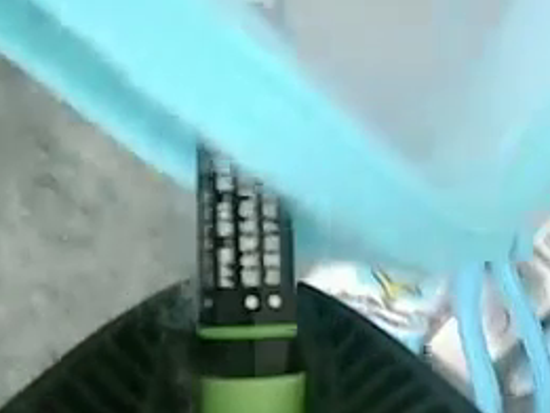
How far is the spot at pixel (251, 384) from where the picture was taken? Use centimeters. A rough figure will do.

12 centimetres

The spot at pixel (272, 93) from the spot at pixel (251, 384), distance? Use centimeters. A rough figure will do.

4 centimetres

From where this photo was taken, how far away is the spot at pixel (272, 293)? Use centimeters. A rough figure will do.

12 centimetres

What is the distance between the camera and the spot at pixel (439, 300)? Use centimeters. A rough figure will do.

22 centimetres

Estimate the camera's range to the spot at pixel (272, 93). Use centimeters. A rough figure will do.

11 centimetres

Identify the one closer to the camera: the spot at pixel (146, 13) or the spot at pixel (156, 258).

the spot at pixel (146, 13)

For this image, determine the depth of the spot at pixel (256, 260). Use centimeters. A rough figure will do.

12 centimetres

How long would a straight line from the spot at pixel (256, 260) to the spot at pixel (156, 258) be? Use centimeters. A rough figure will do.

12 centimetres

